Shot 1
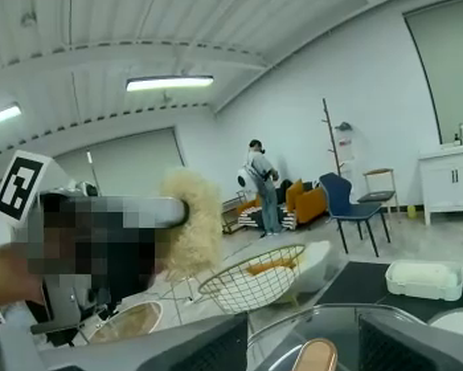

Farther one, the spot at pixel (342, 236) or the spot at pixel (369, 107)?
The spot at pixel (369, 107) sits farther back.
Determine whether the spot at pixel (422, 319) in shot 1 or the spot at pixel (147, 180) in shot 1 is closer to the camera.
The spot at pixel (422, 319) in shot 1, it seems.
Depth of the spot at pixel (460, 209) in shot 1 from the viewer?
Maybe 1.09 m.
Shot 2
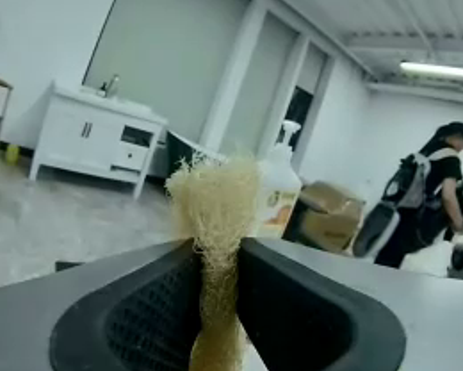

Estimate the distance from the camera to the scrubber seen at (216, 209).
That's 0.11 m.
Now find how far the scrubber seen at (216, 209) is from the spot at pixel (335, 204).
~3.08 m
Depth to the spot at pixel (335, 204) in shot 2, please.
The depth is 2.95 m.
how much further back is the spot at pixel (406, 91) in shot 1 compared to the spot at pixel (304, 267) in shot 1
0.51 m.
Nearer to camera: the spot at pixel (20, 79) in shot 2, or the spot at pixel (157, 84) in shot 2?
The spot at pixel (20, 79) in shot 2 is nearer the lens.
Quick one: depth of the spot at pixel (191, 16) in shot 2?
The camera is 2.64 m from the spot at pixel (191, 16) in shot 2.
